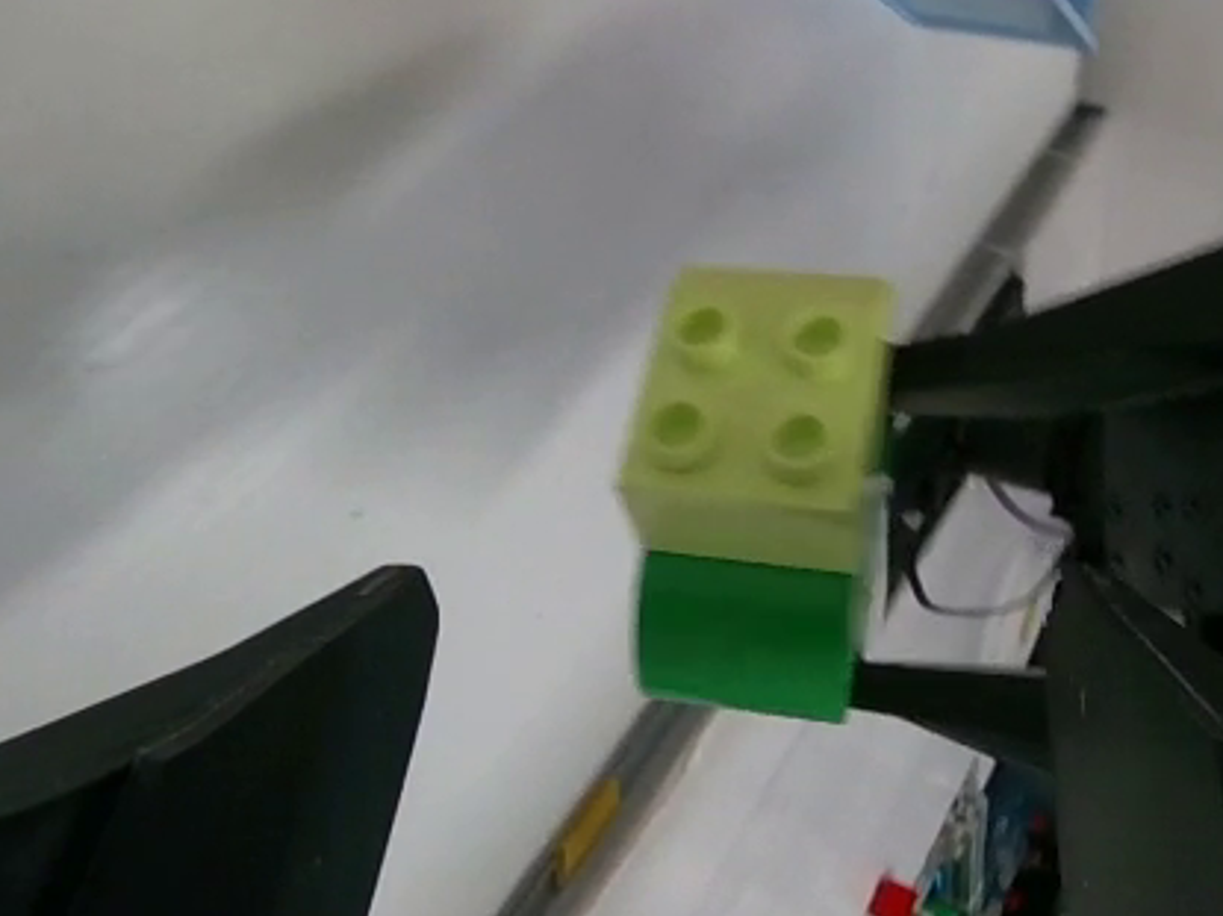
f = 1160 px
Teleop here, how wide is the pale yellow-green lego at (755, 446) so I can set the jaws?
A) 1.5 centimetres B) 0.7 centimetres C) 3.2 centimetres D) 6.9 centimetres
C
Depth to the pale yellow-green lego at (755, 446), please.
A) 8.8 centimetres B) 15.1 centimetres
B
